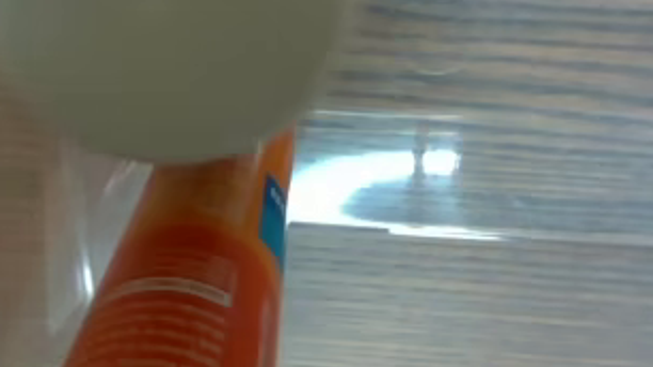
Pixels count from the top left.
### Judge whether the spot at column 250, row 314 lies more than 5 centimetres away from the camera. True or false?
true

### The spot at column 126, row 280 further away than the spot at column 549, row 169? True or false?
false

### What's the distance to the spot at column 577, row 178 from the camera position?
around 18.6 centimetres

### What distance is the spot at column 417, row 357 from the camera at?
around 21.3 centimetres

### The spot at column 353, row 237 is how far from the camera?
around 19.3 centimetres

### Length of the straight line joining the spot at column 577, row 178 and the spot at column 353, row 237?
around 6.0 centimetres

